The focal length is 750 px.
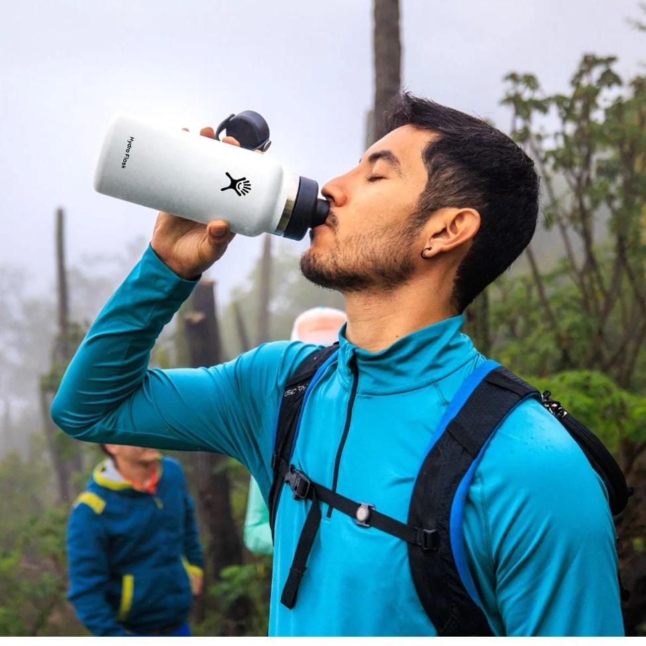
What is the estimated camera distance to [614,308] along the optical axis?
23.9ft

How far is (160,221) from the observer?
199 cm

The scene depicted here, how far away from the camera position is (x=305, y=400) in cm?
192

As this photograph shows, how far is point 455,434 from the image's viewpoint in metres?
1.58

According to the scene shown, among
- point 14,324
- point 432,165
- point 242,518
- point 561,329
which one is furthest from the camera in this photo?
point 14,324

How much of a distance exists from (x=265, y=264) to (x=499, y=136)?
16743 mm

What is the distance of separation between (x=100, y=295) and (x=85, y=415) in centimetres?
3073

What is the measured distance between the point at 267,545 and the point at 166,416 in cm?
191

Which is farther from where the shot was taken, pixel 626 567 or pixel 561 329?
pixel 561 329

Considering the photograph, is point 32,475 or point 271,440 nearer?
point 271,440

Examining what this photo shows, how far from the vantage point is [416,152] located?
1977 millimetres

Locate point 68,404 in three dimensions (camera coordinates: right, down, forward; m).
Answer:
(-0.67, 0.22, 1.98)

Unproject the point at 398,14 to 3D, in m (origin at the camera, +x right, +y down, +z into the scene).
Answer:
(0.55, -2.24, 5.43)

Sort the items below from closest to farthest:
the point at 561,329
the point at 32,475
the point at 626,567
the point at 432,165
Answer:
1. the point at 432,165
2. the point at 626,567
3. the point at 561,329
4. the point at 32,475

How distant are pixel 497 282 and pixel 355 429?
5101 mm

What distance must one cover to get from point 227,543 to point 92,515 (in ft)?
13.1

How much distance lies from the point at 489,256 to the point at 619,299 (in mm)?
5486

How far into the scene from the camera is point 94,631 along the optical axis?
3.77 metres

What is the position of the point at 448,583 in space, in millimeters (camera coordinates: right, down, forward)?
(248, 517, 1483)

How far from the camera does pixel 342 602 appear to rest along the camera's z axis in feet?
5.20

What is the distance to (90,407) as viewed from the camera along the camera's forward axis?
198 centimetres

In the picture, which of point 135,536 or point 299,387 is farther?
point 135,536

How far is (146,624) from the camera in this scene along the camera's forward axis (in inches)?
157
